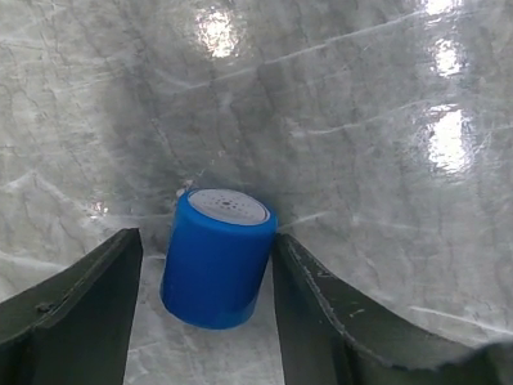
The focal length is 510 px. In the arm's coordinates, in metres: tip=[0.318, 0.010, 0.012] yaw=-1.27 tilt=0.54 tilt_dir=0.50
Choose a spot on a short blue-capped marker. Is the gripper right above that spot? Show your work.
Short blue-capped marker: at (217, 259)
Going straight down, the gripper lands at: (205, 243)
Error right in the picture ≈ 0.007 m
Error up in the picture ≈ 0.007 m (measured in the arm's xy plane; from this camera angle, the point appears below the landing spot)
Picture right, in the arm's axes = (cos(yaw), sin(yaw)) = (cos(-1.27), sin(-1.27)) = (0.296, -0.955)
Picture up, in the arm's axes = (-sin(yaw), cos(yaw)) = (0.955, 0.296)
Move = error right × picture right + error up × picture up = 0.007 × (0.296, -0.955) + 0.007 × (0.955, 0.296) = (0.009, -0.005) m
New position = tip + move = (0.318, 0.010) + (0.009, -0.005) = (0.327, 0.005) m
Length of the move = √(0.009² + (-0.005)²) = 0.010 m
Lined up (within 0.02 m)? 0.010 < 0.02, so yes
